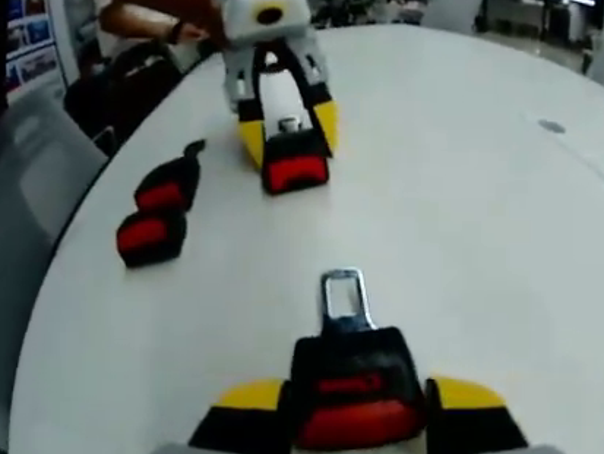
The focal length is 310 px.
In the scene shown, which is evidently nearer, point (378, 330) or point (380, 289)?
point (378, 330)

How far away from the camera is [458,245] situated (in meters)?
0.170

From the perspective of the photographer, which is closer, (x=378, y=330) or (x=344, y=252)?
(x=378, y=330)

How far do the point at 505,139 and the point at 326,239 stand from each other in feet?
0.757

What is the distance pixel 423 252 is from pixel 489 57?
778 mm

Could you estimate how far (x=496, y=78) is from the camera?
45.8 cm

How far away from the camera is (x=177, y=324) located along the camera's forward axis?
165 mm

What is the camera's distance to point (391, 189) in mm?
224

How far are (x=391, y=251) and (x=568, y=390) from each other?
12.8 centimetres

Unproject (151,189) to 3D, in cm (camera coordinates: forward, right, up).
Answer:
(23.2, -12.5, 3.2)

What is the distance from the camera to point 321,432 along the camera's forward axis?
0.085 meters

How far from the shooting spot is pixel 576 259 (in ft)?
0.453

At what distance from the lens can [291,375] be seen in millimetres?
105

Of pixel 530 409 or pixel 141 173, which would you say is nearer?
pixel 530 409

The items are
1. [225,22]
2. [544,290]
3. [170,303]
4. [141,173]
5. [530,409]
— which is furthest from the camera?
[141,173]

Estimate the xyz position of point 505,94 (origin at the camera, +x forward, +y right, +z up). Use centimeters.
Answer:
(38.0, 31.3, 22.0)

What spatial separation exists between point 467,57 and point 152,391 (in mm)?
860

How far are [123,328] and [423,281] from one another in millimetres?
187

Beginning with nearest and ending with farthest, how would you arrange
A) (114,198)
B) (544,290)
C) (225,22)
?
(544,290) < (225,22) < (114,198)

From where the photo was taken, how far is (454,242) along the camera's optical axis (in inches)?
6.79

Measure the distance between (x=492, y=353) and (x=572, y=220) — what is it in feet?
0.454

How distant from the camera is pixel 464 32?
42.05 inches

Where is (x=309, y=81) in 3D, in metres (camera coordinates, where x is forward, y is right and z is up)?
(0.256, 0.003, 0.131)
